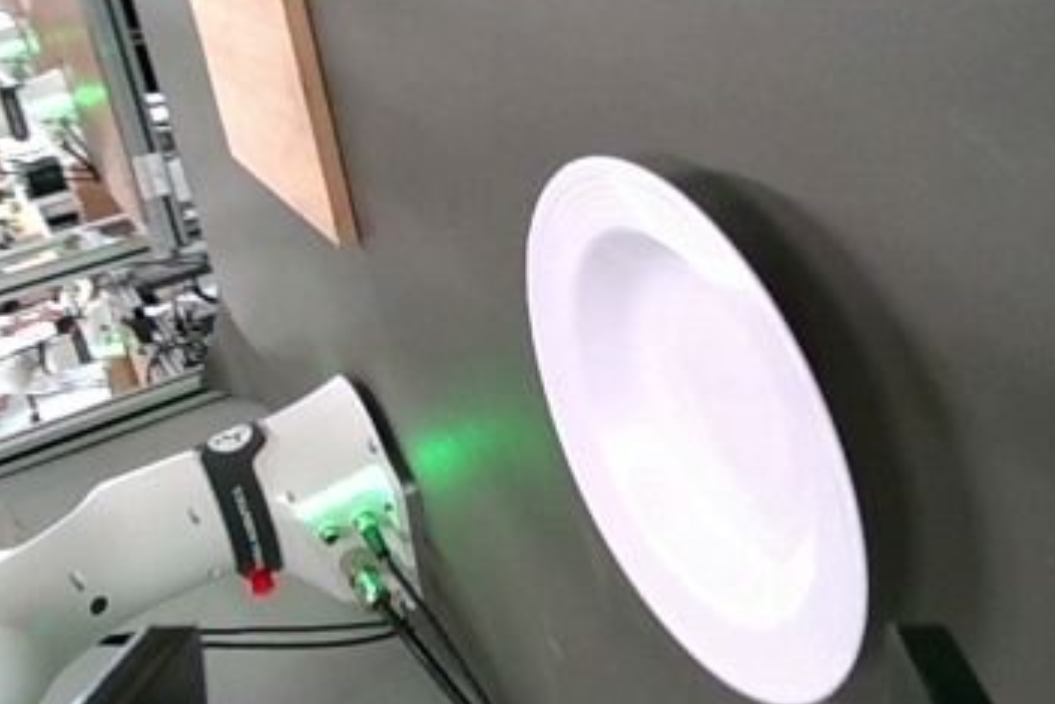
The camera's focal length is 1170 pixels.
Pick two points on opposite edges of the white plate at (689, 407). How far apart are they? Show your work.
Actual size ~ 21.0 cm
Edges: (588, 160), (804, 702)
Size in the image = sqrt((804 - 588)**2 + (702 - 160)**2) = 583 px
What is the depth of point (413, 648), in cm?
93.0
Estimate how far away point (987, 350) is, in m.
0.33
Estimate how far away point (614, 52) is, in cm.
46.1
